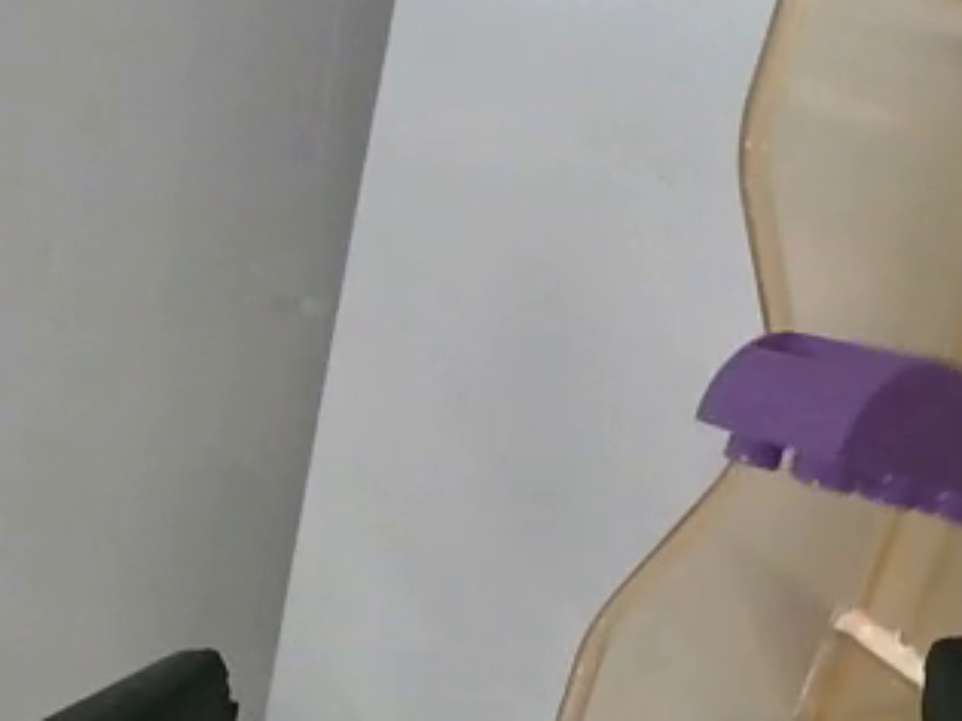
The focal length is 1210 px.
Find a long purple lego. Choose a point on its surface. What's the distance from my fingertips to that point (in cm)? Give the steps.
Where the fingertips would meet: pixel (574, 669), depth ≈ 14.9 cm
Long purple lego: pixel (899, 429), depth ≈ 17.9 cm
Forward = object depth - fingertip depth = 17.9 - 14.9 = 3.0 cm
Right of the fingertips ≈ 4.7 cm
Down from the fingertips ≈ -3.2 cm
Distance = √(forward² + right² + down²) = √(3.0² + 4.7² + (-3.2)²) = 6.4 cm
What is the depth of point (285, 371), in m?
0.557
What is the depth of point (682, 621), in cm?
23.0
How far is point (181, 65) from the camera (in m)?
0.476
